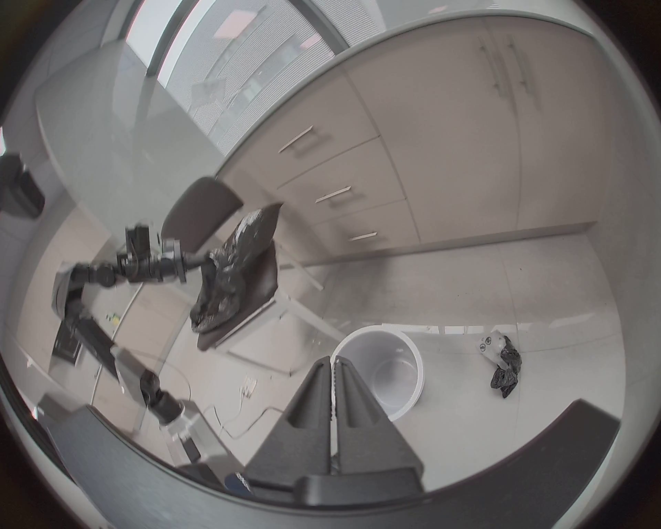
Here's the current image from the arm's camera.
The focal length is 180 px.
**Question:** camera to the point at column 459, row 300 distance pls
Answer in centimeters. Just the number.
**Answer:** 56.3

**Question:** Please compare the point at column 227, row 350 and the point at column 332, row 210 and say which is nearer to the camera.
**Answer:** point at column 227, row 350

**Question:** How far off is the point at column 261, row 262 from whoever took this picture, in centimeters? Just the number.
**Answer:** 56.4

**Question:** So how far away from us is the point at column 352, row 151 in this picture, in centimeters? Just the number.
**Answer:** 47.4

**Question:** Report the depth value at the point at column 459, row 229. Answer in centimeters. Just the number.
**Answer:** 56.0

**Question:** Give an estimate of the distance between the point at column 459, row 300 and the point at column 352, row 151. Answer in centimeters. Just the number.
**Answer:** 63.0

